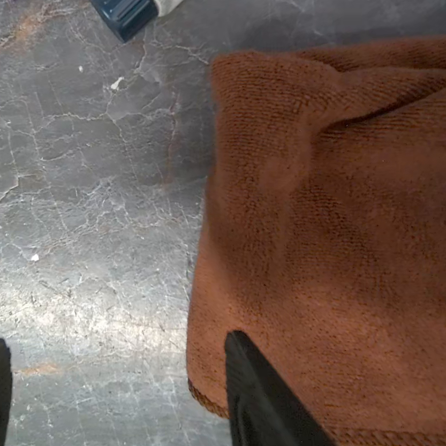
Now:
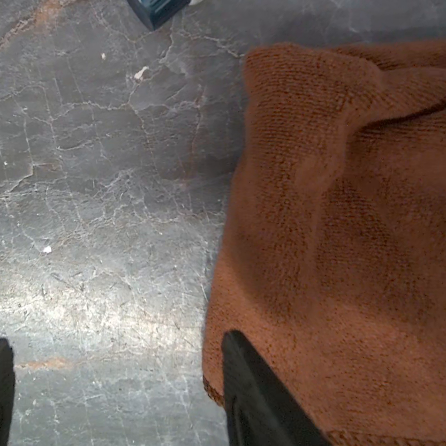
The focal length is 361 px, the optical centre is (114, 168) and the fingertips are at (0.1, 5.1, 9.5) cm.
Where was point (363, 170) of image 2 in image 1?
[327, 169]
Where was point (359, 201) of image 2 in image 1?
[325, 199]
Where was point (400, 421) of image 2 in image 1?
[375, 414]
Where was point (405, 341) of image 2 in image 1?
[375, 335]
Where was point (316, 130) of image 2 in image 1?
[275, 133]
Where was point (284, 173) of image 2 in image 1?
[247, 175]
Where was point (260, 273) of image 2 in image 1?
[232, 273]
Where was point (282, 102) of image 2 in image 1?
[244, 107]
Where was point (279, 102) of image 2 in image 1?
[241, 107]
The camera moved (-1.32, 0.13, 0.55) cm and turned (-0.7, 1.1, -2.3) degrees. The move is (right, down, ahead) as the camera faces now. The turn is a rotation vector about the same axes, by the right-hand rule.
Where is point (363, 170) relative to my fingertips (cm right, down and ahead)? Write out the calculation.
Same point in image 1: (327, 169)
Lens distortion: small
With the camera's turn undone = (327, 169) rotated by (0.7, -1.1, 2.3) degrees = (318, 173)
Shift in x = 318 - 363 = -45 px
Pixels from centre = 318 - 114 = 204 px
Depth = (focal length * move right - pixels from centre * move ahead) / shift = (361 * (-1.32) - 204 * 0.55) / (-45) = (-476.52 - 112.2) / (-45) = -588.72 / (-45) = 13.1 cm
Right of the camera = (x - centre x) * depth / focal length = (363 - 114) * 13.1 / 361 = 9.0 cm
Down from the camera = (y - centre y) * depth / focal length = (170 - 168) * 13.1 / 361 = 0.1 cm
From the fingertips = (right, down, depth) - fingertips = (9.0, 0.1, 13.1) - (0.1, 5.1, 9.5) = (8.9, -5.0, 3.6) cm
Would the fingertips close on that exact spot? no
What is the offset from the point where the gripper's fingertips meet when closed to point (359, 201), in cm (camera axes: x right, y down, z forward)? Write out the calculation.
Same point in image 1: (325, 199)
Lens distortion: small
With the camera's turn undone = (325, 199) rotated by (0.7, -1.1, 2.3) degrees = (314, 202)
Shift in x = 314 - 359 = -45 px
Pixels from centre = 314 - 114 = 200 px
Depth = (focal length * move right - pixels from centre * move ahead) / shift = (361 * (-1.32) - 200 * 0.55) / (-45) = (-476.52 - 110) / (-45) = -586.52 / (-45) = 13.0 cm
Right of the camera = (x - centre x) * depth / focal length = (359 - 114) * 13.0 / 361 = 8.8 cm
Down from the camera = (y - centre y) * depth / focal length = (201 - 168) * 13.0 / 361 = 1.2 cm
From the fingertips = (right, down, depth) - fingertips = (8.8, 1.2, 13.0) - (0.1, 5.1, 9.5) = (8.7, -3.9, 3.5) cm
Would the fingertips close on that exact spot? no
